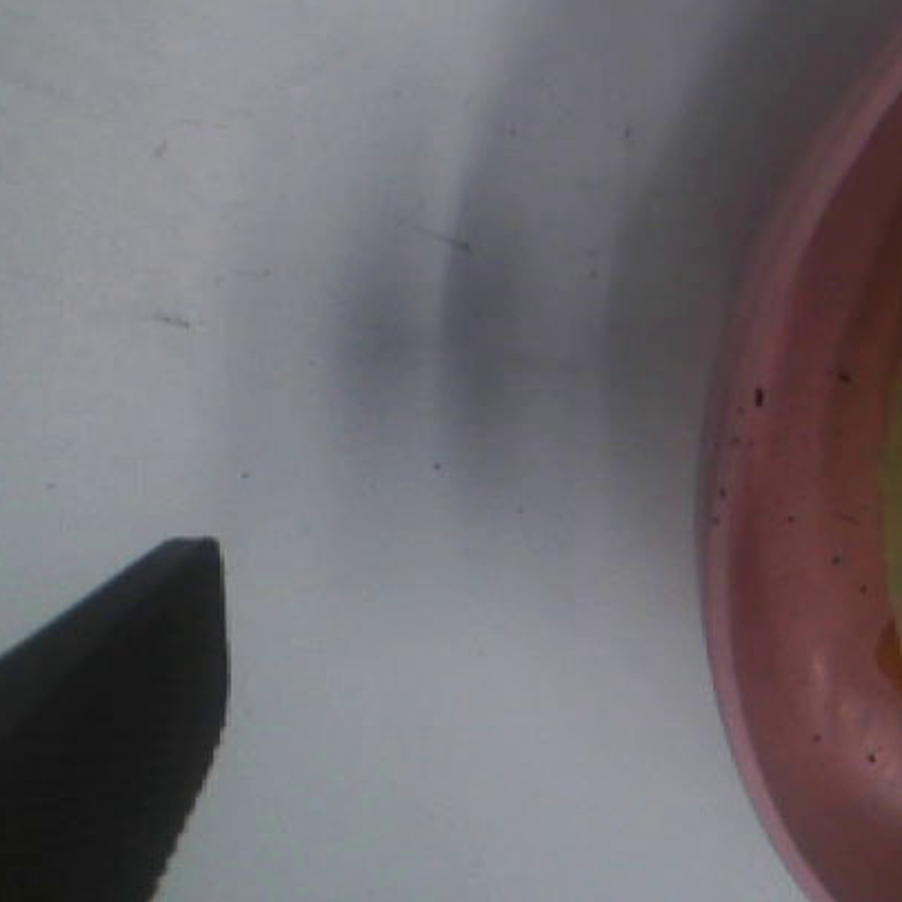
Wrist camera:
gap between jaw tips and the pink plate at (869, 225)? It's 0.080 m.
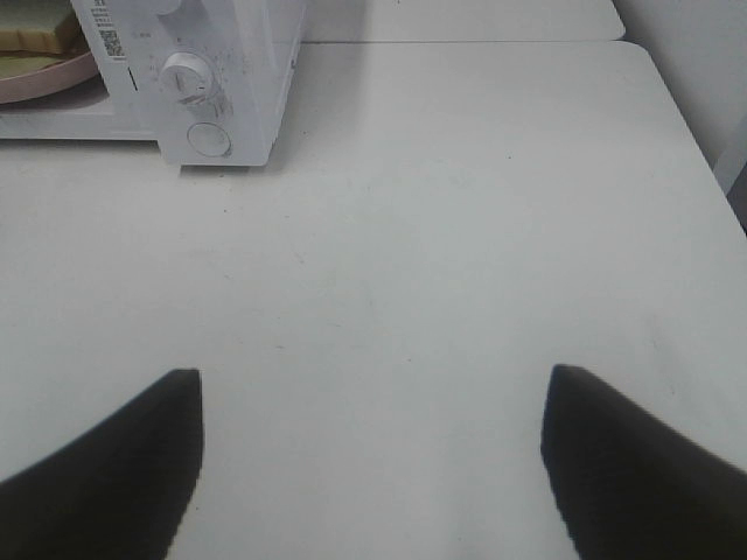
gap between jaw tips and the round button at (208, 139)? It's 0.430 m.
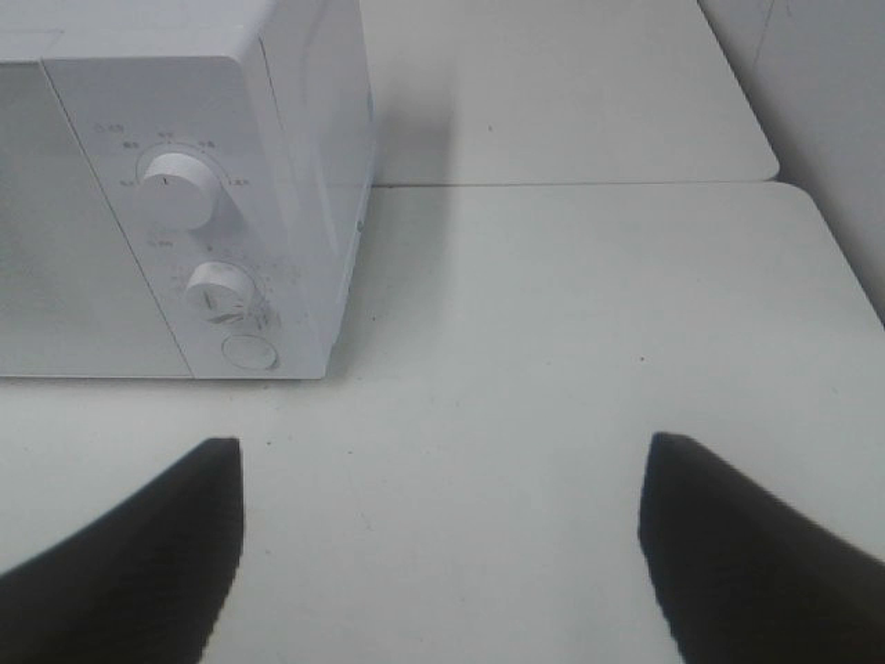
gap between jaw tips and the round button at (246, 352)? It's 0.363 m.
